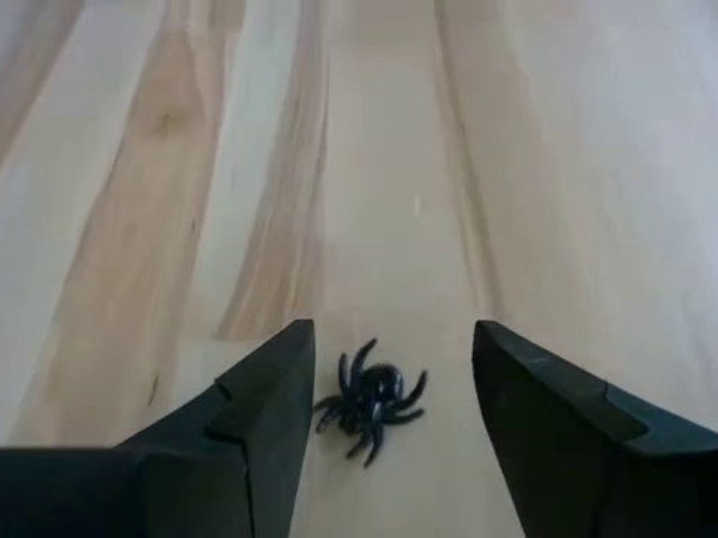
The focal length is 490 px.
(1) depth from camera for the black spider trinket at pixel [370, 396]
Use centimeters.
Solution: The black spider trinket at pixel [370, 396] sits 13.7 centimeters from the camera.
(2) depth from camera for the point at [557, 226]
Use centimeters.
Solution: The point at [557, 226] sits 16.9 centimeters from the camera.
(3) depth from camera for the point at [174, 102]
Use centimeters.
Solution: The point at [174, 102] sits 21.0 centimeters from the camera.
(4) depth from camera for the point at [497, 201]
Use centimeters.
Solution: The point at [497, 201] sits 17.6 centimeters from the camera.
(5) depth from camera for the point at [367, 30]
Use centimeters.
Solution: The point at [367, 30] sits 23.5 centimeters from the camera.
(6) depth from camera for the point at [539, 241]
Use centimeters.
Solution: The point at [539, 241] sits 16.5 centimeters from the camera.
